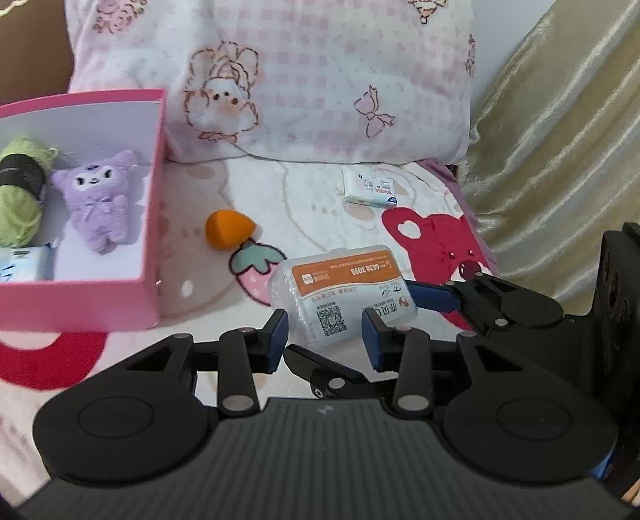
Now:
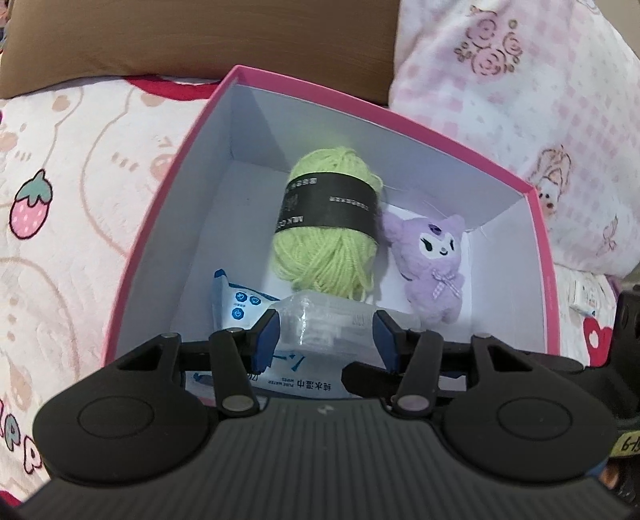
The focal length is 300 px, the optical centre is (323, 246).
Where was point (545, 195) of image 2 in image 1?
[223, 94]
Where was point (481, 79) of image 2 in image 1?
[119, 34]
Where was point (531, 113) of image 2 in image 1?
[172, 33]
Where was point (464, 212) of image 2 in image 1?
[132, 145]
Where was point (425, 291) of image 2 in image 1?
[79, 217]
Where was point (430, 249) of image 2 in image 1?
[82, 183]
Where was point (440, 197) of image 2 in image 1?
[102, 141]
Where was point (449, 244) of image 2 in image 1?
[103, 173]
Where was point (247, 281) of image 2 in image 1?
out of view
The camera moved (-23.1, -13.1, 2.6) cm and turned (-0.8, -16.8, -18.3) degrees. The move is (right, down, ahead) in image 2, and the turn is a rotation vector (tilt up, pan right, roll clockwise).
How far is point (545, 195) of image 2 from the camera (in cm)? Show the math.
Same point in image 1: (223, 94)
Lens distortion: too large to triangulate
Estimated depth ≈ 28.2 cm
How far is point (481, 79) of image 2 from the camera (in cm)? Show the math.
Same point in image 1: (119, 34)
Lens distortion: too large to triangulate
Estimated depth ≈ 22.9 cm
